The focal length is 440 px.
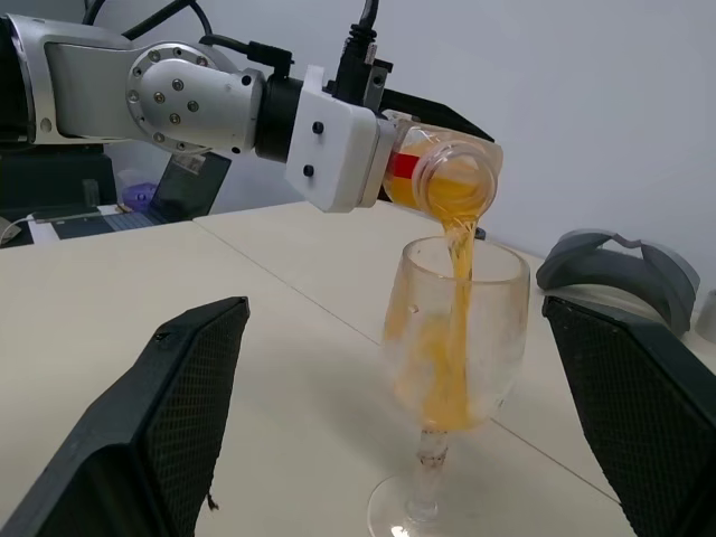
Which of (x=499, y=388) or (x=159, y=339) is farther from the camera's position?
(x=499, y=388)

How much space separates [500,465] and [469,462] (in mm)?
21

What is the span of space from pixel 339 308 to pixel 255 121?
0.301 meters

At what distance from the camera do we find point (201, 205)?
90.4 centimetres

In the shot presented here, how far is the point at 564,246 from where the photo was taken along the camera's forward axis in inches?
21.58

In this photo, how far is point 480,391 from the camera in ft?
0.701

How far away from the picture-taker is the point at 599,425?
8.0 cm

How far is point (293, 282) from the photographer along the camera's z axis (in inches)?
21.54

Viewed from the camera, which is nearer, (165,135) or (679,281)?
(165,135)

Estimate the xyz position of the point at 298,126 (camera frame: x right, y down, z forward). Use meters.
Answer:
(-0.026, -0.065, 0.193)

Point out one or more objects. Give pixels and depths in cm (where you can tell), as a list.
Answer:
- wine glass (458, 336)
- drink (453, 285): 19.7 cm
- bottle (443, 179): 19.3 cm

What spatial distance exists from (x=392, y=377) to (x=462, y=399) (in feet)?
0.126

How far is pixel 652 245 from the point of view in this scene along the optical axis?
1.720 ft

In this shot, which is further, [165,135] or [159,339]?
[165,135]

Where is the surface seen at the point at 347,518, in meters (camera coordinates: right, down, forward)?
(-0.006, 0.145, 0.257)

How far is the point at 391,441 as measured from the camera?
31.5 centimetres

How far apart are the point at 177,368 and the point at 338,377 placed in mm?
320

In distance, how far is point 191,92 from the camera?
0.207 m
